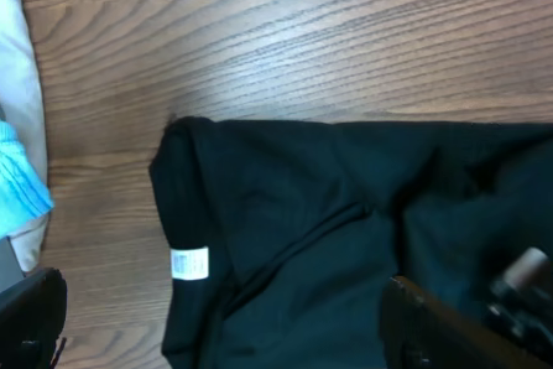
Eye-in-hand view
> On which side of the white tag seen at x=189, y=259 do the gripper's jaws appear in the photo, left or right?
Right
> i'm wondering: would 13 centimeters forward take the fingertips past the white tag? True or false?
False
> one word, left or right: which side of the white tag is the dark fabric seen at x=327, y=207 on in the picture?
Right
